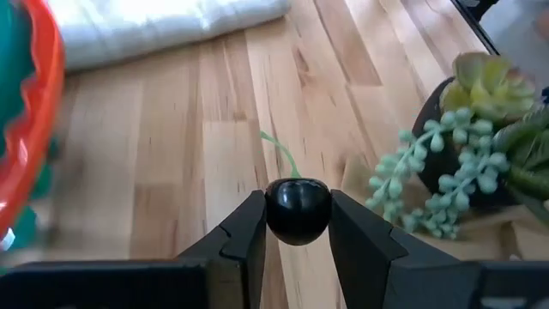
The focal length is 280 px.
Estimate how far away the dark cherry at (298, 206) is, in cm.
10.4
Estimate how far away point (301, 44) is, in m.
0.284
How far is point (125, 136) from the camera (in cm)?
19.2
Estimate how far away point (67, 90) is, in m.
0.200
